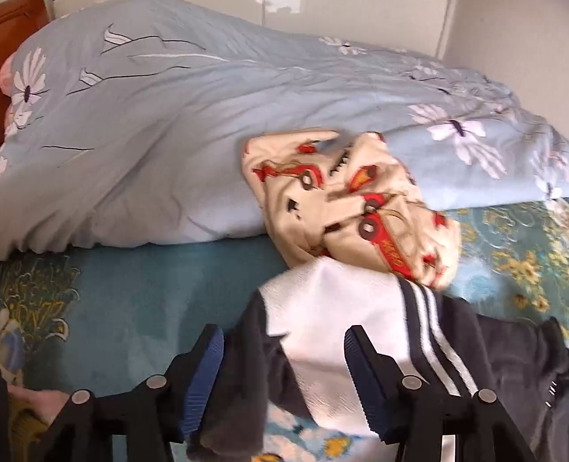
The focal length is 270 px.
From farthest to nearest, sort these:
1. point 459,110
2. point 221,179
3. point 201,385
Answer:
1. point 459,110
2. point 221,179
3. point 201,385

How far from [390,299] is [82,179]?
386mm

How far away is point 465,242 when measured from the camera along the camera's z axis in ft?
1.042

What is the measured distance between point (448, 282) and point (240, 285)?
0.762 feet

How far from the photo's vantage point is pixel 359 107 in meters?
0.446

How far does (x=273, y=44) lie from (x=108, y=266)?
699 mm

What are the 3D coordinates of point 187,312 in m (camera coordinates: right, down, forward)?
(-0.098, 0.081, 0.253)

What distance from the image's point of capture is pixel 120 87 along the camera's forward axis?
0.388 m

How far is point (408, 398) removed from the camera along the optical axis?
0.207ft

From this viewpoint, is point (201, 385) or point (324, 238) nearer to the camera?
point (201, 385)

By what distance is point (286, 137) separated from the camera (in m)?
0.322

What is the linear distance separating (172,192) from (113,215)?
0.079 meters

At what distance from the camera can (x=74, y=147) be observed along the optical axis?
0.320 m

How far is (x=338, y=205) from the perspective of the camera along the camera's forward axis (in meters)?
0.283

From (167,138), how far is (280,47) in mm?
518

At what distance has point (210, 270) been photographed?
0.284 m

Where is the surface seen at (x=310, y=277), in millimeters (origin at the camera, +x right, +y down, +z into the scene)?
(20, 36, 205)

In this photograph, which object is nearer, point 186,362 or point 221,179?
point 186,362

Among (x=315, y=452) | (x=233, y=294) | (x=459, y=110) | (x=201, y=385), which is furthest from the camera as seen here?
(x=459, y=110)

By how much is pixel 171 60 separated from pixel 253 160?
1.115 feet

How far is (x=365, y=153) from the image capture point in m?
0.313

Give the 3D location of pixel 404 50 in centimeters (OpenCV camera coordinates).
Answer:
(55.2, -85.3, 96.2)

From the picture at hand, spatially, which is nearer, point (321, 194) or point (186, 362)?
point (186, 362)
